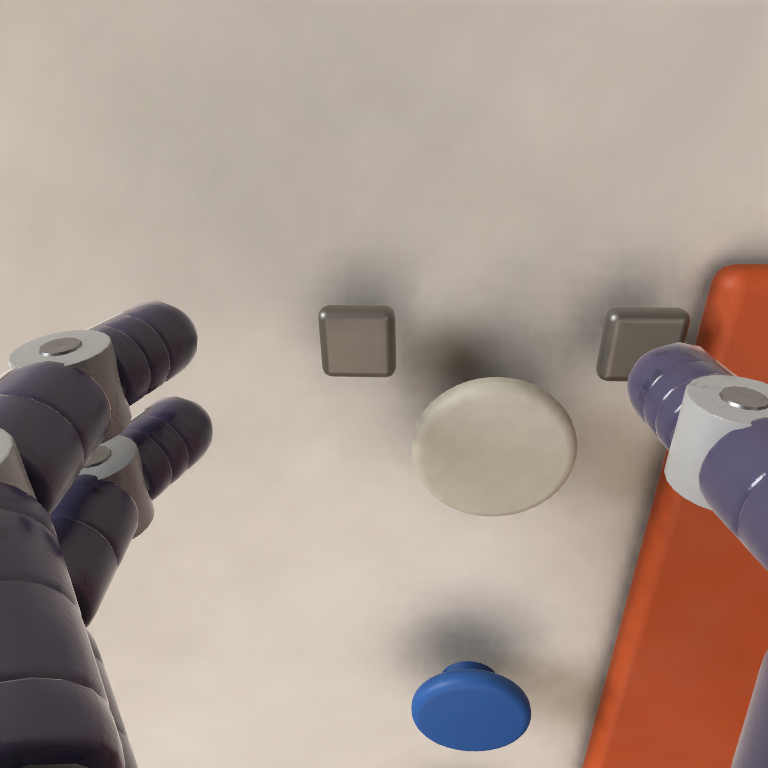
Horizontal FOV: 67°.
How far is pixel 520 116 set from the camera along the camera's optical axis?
15.2 centimetres

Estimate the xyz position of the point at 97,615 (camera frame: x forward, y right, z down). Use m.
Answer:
(0.266, -0.131, 0.106)

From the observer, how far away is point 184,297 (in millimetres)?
185

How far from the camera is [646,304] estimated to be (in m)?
0.174

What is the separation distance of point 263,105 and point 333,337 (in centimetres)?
6.4

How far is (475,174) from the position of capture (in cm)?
16.0

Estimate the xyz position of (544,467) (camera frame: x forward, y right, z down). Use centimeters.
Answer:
(16.9, 4.7, 2.4)

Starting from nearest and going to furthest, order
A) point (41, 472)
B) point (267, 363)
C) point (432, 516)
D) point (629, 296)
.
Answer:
point (41, 472), point (629, 296), point (267, 363), point (432, 516)

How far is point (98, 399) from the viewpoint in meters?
0.095

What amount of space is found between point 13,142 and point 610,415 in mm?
199

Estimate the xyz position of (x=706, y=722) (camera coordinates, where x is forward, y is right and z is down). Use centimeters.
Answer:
(25.0, 13.9, 14.6)

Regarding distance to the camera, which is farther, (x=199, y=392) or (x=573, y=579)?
(x=573, y=579)

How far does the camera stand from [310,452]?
211 mm

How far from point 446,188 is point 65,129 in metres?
0.107

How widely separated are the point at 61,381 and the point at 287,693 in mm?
246

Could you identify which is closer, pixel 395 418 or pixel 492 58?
pixel 492 58

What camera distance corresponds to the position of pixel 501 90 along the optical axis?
149 mm

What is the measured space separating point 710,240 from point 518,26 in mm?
78

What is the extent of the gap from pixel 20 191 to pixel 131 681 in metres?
0.237

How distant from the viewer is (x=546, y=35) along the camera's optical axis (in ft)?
0.468

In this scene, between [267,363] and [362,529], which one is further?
[362,529]

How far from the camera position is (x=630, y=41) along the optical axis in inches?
5.59

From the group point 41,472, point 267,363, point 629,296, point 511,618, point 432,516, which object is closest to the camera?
point 41,472
